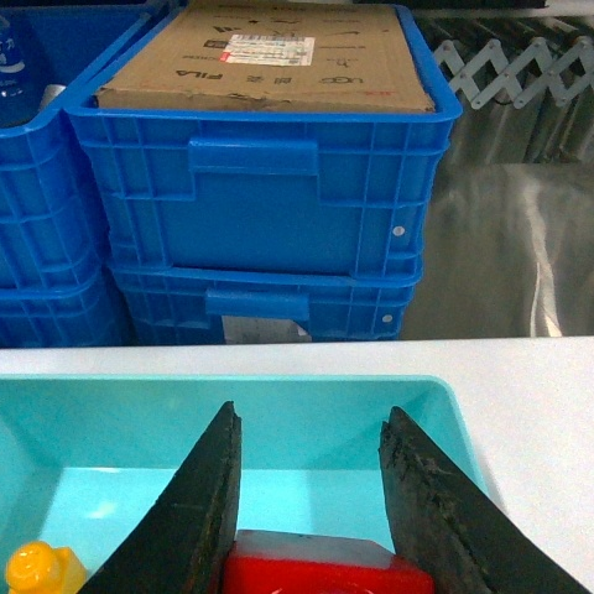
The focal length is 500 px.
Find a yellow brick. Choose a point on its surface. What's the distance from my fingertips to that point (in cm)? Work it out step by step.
Where the fingertips would meet: pixel (309, 421), depth ≈ 10.1 cm
Yellow brick: pixel (45, 571), depth ≈ 27.3 cm
Forward = object depth − fingertip depth = 27.3 − 10.1 = 17.2 cm
Right of the fingertips ≈ -13.1 cm
Down from the fingertips ≈ 12.3 cm
Distance = √(forward² + right² + down²) = √(17.2² + (-13.1)² + 12.3²) = 24.9 cm
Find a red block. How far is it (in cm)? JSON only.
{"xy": [313, 573], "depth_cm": 7.0}
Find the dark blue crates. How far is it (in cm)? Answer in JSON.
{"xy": [258, 199], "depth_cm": 43.0}
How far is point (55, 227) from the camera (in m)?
0.427
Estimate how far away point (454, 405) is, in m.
0.300
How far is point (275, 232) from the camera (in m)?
0.451
